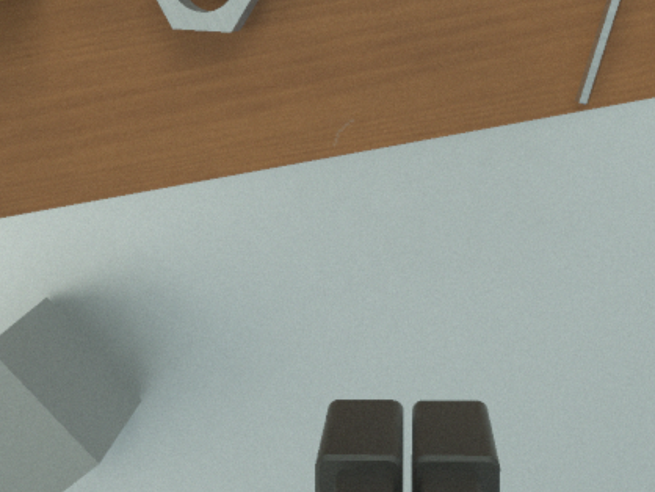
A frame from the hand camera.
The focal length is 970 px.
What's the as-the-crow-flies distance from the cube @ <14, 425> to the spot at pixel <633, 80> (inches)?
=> 7.3 in
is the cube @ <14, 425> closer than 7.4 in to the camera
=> no
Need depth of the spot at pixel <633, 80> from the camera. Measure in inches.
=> 10.0 in
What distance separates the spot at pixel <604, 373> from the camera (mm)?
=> 277 mm
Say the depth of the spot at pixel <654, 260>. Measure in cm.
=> 26.8 cm
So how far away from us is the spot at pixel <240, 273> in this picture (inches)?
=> 11.0 in
